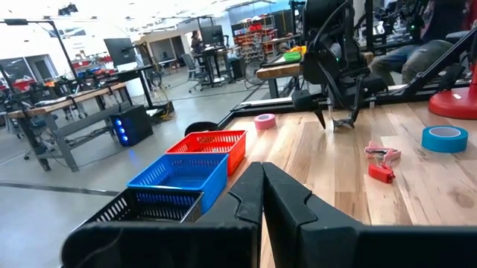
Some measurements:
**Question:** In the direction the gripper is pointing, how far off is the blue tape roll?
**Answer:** 28 cm.

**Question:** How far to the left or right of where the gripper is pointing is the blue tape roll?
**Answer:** 33 cm to the right.

